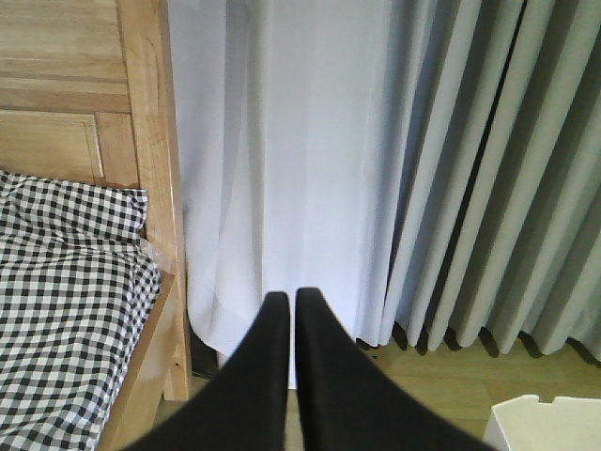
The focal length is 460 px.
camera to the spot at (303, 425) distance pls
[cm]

approximately 10.3 centimeters

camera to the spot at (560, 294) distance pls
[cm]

approximately 129.6 centimeters

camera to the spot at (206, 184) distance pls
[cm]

approximately 99.9 centimeters

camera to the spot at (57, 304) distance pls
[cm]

approximately 69.1 centimeters

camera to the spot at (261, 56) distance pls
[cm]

approximately 83.6 centimeters

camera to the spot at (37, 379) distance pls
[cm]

approximately 59.5 centimeters

